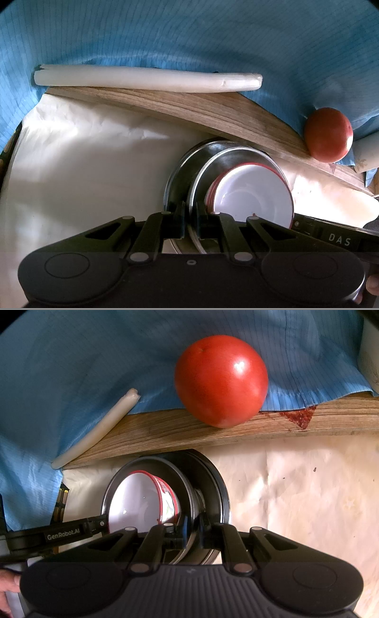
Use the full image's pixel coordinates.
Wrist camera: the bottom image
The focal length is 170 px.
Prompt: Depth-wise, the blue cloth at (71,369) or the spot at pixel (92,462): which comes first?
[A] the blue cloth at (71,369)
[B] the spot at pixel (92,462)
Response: A

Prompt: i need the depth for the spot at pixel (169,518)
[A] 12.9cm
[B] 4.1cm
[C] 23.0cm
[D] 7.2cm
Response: A

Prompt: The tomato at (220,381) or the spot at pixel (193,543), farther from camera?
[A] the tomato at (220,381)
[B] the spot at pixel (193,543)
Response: B

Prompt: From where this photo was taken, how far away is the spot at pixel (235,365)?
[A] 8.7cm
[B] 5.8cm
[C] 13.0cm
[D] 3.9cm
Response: A

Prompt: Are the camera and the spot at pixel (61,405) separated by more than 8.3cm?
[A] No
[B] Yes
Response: B

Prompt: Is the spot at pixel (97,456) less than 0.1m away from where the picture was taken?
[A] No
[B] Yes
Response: A

